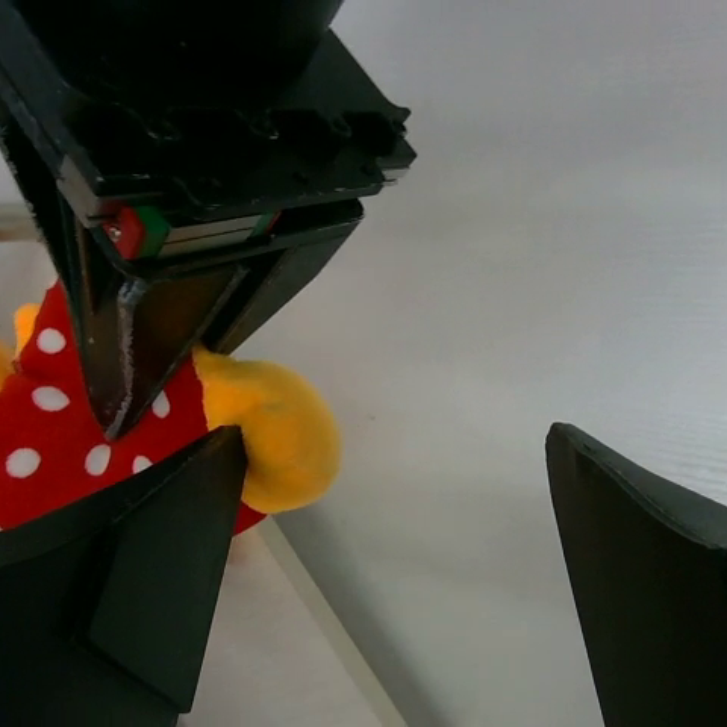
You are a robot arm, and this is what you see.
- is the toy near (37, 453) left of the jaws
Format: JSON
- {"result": true}
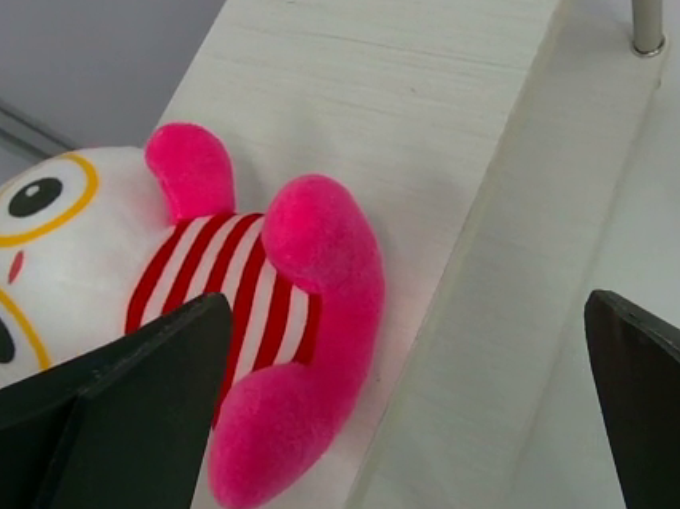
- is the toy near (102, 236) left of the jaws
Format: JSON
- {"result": true}
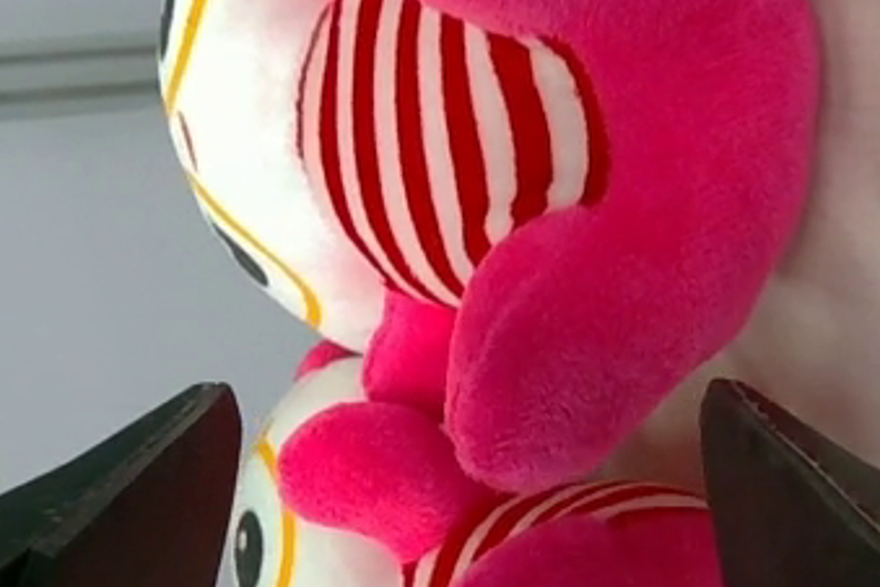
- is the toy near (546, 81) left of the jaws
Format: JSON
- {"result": false}
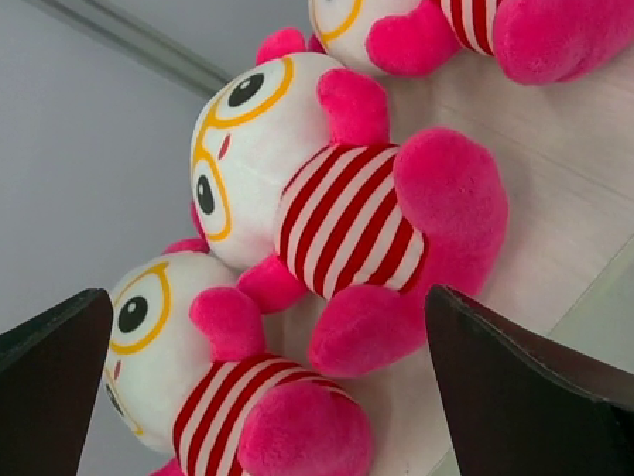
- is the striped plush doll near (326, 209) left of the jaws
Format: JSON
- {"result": false}
